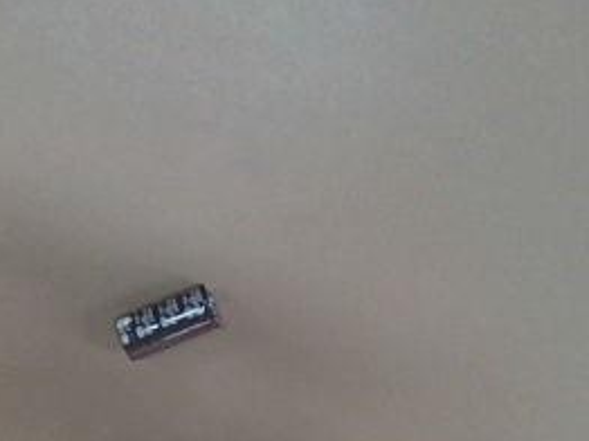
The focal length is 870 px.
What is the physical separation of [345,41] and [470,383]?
23.6cm

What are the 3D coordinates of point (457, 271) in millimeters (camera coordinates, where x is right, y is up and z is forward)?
(101, -33, 582)

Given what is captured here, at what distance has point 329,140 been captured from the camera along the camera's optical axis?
55.8 cm

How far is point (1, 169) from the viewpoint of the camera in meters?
0.533

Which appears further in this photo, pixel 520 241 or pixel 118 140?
pixel 520 241

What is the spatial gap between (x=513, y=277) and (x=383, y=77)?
0.154m

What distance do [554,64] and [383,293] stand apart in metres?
0.172

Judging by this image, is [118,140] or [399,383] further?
[399,383]

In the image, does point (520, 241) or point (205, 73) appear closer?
point (205, 73)

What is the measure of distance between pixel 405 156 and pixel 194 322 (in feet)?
0.548

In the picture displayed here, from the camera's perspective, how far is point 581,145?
58.0 centimetres

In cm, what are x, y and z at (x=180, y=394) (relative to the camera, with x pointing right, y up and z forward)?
(-7.6, -11.6, 57.2)

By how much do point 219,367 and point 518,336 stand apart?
0.638 ft

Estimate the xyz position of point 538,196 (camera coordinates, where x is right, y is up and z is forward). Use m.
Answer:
(0.149, 0.013, 0.582)

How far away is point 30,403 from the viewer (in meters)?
0.559

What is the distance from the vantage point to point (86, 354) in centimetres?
55.9

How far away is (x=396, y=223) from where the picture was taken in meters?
0.572

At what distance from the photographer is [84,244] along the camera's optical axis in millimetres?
548

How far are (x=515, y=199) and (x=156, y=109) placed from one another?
0.761 feet

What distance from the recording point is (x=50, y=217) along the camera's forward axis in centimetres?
54.2

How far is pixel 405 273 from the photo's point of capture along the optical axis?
578 mm
